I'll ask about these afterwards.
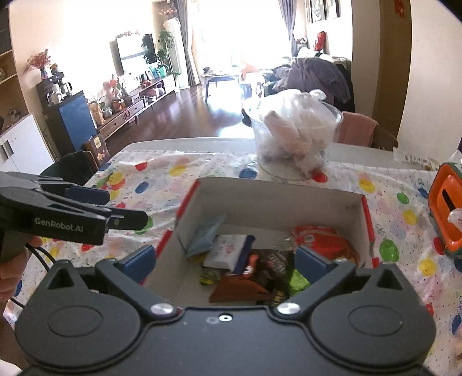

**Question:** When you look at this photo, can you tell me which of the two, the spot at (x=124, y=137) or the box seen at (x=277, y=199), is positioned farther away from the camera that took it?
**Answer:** The spot at (x=124, y=137)

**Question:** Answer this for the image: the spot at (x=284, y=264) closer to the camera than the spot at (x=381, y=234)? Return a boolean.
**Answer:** True

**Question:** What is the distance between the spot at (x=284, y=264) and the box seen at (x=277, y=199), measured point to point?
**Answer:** 10.8cm

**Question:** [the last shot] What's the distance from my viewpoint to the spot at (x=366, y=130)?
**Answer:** 66.4cm

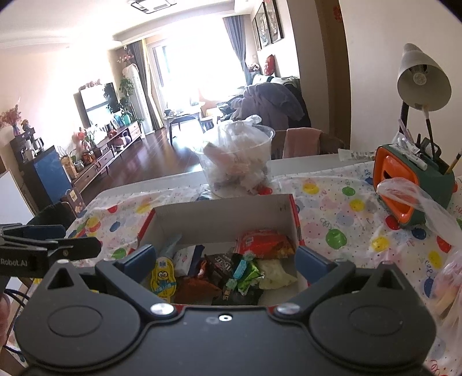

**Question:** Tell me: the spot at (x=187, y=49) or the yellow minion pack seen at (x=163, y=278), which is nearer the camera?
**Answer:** The yellow minion pack seen at (x=163, y=278)

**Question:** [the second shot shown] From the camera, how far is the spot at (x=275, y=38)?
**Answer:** 207.2cm

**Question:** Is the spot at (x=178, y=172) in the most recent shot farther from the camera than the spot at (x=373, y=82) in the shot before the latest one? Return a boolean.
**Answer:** True

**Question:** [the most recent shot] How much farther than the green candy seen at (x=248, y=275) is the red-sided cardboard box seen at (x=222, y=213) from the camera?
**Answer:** 10.2cm

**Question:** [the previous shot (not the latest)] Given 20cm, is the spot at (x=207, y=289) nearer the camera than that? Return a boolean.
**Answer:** False

